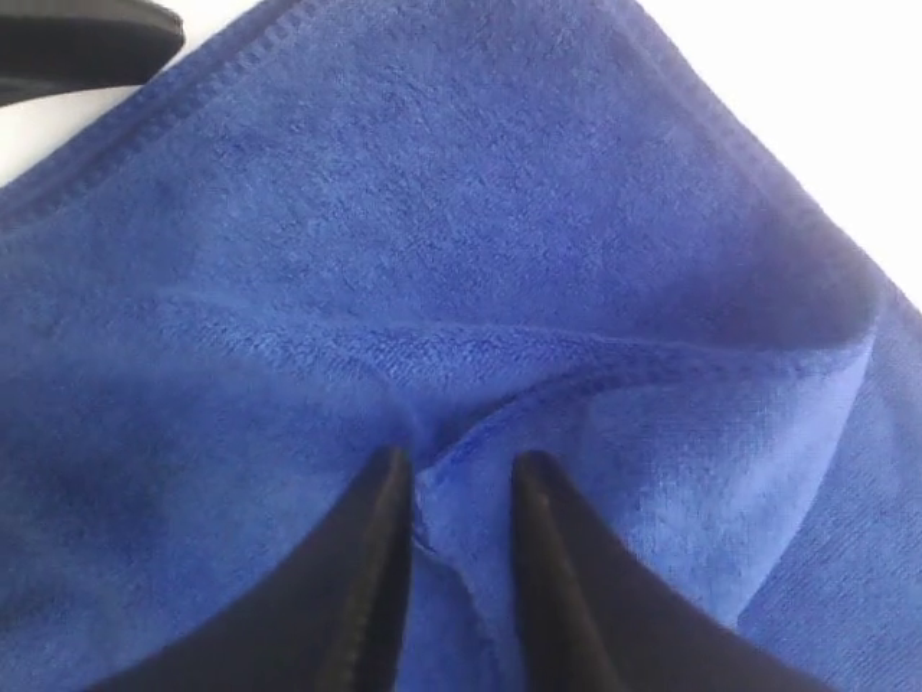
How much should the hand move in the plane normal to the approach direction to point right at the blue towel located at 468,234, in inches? right 0.1 in, up 1.2 in
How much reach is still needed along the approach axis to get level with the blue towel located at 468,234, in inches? 2.6 in
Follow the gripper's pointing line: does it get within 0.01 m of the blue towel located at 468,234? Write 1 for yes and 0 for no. 0
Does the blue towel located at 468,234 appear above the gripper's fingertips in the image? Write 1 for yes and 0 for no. 1
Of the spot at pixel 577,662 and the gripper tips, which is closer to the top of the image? the gripper tips
